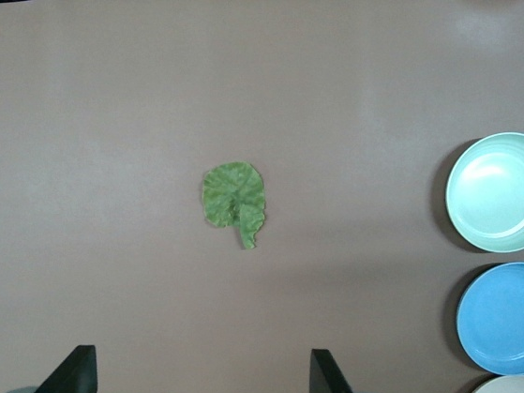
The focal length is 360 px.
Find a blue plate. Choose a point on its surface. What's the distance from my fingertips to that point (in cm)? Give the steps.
Where the fingertips would meet: at (204, 366), depth ≈ 16.4 cm
Blue plate: at (491, 305), depth ≈ 62.9 cm
Forward = object depth - fingertip depth = 62.9 - 16.4 = 46.5 cm
Right of the fingertips ≈ 47.3 cm
Down from the fingertips ≈ 7.1 cm
Straight-line distance = sqrt(forward^2 + right^2 + down^2) = sqrt(46.5^2 + 47.3^2 + 7.1^2) = 66.7 cm
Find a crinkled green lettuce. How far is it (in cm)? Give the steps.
Location: (233, 187)
Edges: (203, 205), (264, 205)
Size in pixels = 264 - 203 = 61 px
True size ≈ 10.3 cm
Depth = focal length * true size / size in pixels = 360 * 10.3 / 61 = 60.8 cm
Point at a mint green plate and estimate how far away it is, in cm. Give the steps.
Location: (485, 185)
Edges: (485, 138), (485, 249)
Size in pixels = 249 - 138 = 111 px
True size ≈ 18.7 cm
Depth = focal length * true size / size in pixels = 360 * 18.7 / 111 = 60.6 cm
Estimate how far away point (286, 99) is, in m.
0.609
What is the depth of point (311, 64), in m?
0.605
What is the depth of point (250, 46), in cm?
60.2
